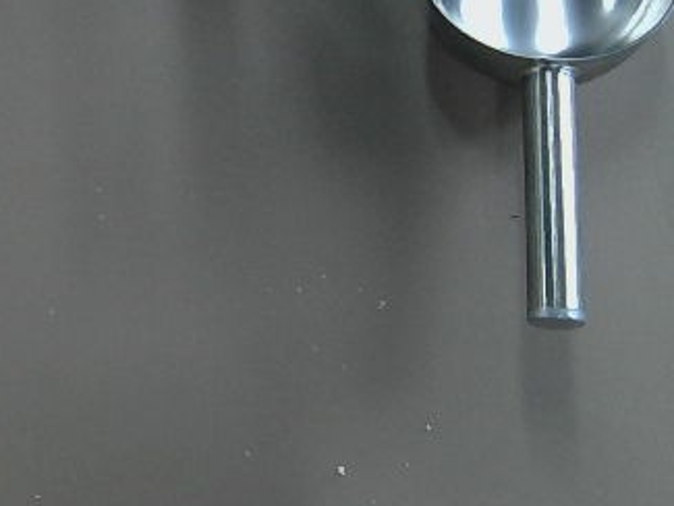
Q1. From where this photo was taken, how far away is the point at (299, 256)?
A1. Around 391 mm.

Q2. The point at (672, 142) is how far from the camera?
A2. Depth: 400 mm.

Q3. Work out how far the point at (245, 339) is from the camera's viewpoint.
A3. It's roughly 386 mm from the lens.

